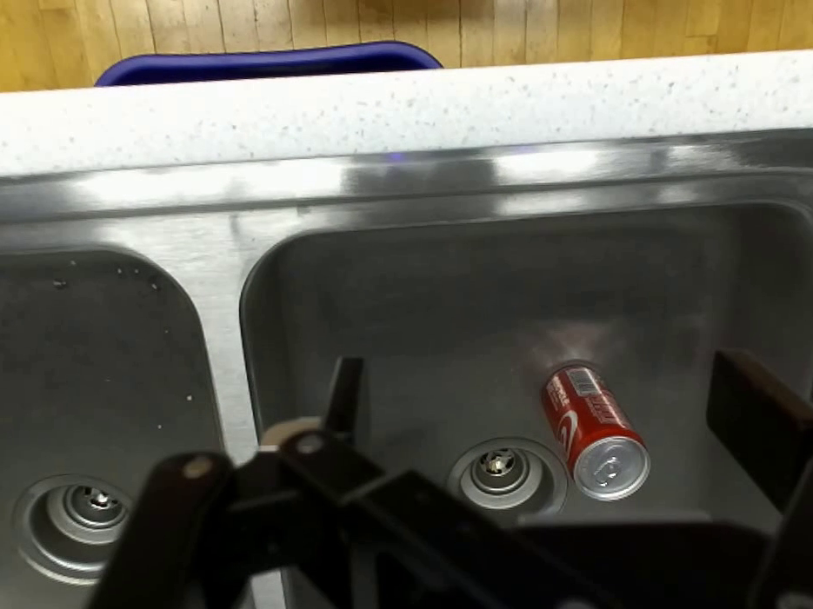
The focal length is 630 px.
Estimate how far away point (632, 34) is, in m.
1.13
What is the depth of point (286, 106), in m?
0.32
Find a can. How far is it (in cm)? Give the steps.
Location: (591, 416)
Edges: (561, 367), (626, 497)
Span in the image = √((626 - 561)² + (497 - 367)²) = 145 px
True span ≈ 11.4 cm
Depth = focal length × true span / span in the image = 630 × 11.4 / 145 = 49.5 cm
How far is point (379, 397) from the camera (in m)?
0.53
